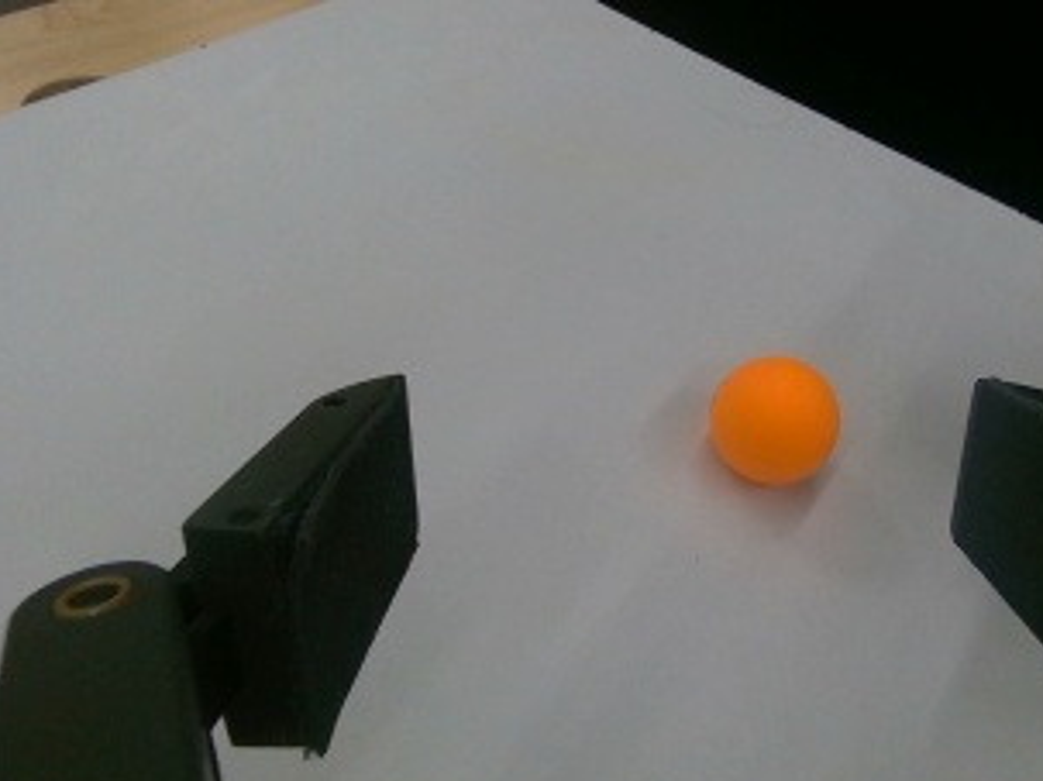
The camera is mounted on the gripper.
(1) For my lab report, what is the width of the ball? A rough figure will do.
Solution: Around 4 cm
